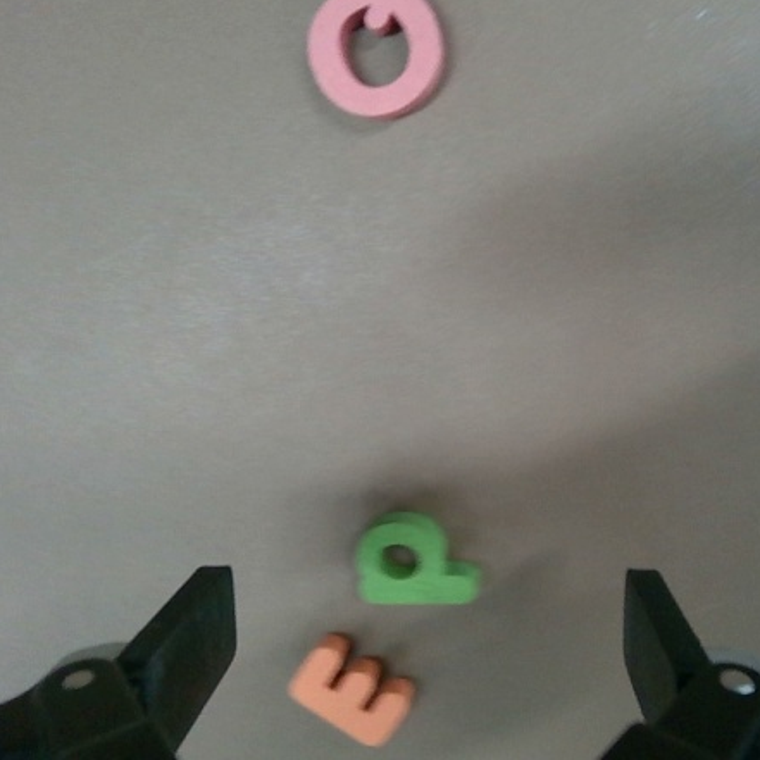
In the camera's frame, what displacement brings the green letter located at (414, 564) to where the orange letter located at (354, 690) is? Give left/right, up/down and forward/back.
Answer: left: 1.8 cm, down: 3.7 cm, forward: 0.1 cm
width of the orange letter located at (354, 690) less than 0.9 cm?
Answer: no
